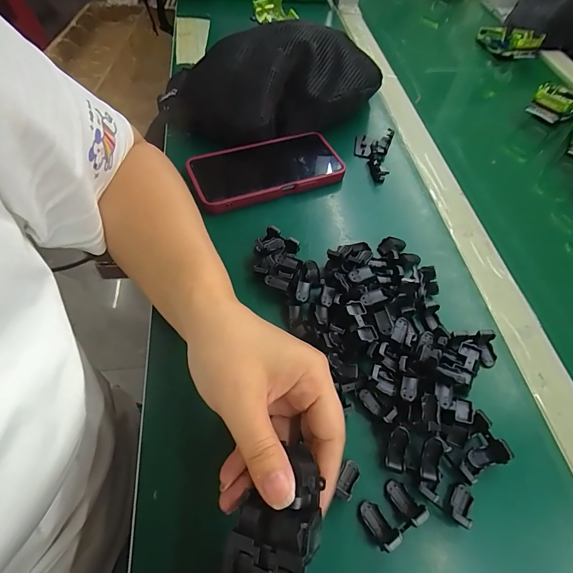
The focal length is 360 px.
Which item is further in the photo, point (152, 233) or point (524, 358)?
point (524, 358)

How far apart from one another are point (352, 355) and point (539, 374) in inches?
6.21

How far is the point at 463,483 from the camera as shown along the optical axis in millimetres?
241

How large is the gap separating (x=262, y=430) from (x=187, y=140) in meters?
0.39

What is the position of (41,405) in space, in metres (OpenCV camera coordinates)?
(-0.140, 0.068, 0.204)

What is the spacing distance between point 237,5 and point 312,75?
1.240 ft

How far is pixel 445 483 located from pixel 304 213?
0.27 meters

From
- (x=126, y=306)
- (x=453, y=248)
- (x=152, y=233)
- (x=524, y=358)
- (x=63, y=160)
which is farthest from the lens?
(x=126, y=306)

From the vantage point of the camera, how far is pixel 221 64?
43.2cm

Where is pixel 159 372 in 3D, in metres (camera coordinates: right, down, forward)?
(-0.097, 0.066, 0.271)

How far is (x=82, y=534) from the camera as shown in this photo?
286 mm

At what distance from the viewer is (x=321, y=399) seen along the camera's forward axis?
192 mm

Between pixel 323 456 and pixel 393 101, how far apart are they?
20.04 inches

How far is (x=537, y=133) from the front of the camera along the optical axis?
51.6 cm

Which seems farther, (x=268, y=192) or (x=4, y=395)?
(x=268, y=192)

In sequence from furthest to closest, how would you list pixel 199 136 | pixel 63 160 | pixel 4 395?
pixel 199 136, pixel 63 160, pixel 4 395

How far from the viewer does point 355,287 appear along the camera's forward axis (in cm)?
30.1

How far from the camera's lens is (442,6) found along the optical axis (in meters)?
0.79

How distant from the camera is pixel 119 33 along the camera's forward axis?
879 mm

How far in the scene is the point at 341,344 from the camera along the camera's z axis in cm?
28.3

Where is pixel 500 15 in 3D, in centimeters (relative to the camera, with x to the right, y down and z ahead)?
(42.7, -54.2, 71.2)

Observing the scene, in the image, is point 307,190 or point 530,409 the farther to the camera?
point 307,190

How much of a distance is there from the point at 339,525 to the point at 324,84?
0.43 meters
